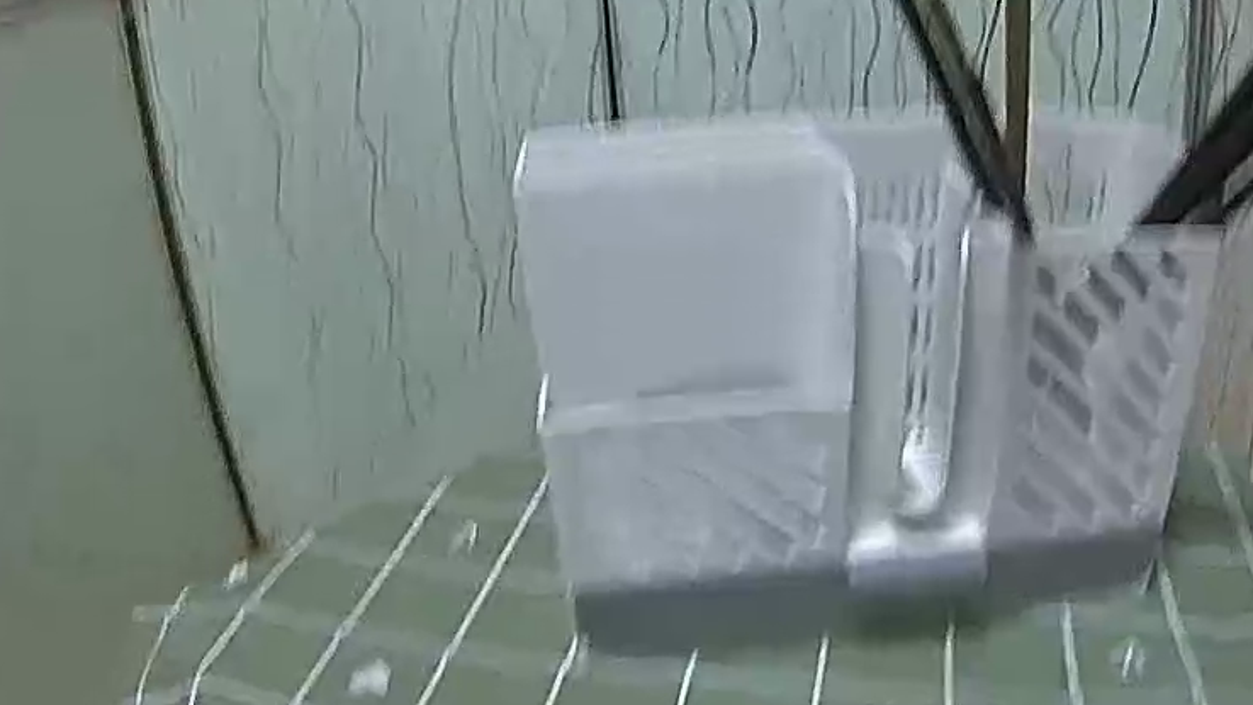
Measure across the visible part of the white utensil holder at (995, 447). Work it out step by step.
Real size ≈ 18.0 cm
Edge pixels: (851, 124), (913, 597)
Size in the image = √((913 − 851)² + (597 − 124)²) = 477 px
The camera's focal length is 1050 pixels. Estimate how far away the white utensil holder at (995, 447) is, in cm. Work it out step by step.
Depth = focal length × real size ÷ size in the image = 1050 × 18.0 ÷ 477 = 39.6 cm
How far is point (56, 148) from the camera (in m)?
0.718
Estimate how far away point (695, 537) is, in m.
0.369
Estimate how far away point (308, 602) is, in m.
0.428
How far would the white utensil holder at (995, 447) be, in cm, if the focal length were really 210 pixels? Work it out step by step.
Depth = focal length × real size ÷ size in the image = 210 × 18.0 ÷ 477 = 7.9 cm
